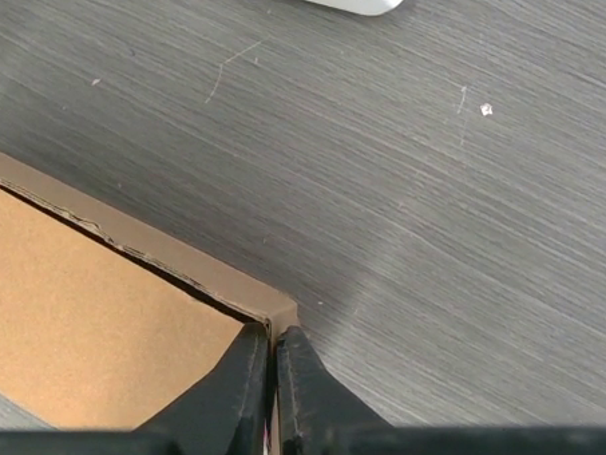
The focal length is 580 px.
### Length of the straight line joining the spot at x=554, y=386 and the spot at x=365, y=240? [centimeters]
14.3

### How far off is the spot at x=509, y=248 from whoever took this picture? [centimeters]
36.2

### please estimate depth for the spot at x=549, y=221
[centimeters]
36.3

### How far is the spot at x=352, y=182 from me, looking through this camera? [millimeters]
375

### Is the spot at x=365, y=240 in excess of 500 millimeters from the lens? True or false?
false

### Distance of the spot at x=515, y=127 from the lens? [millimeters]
375

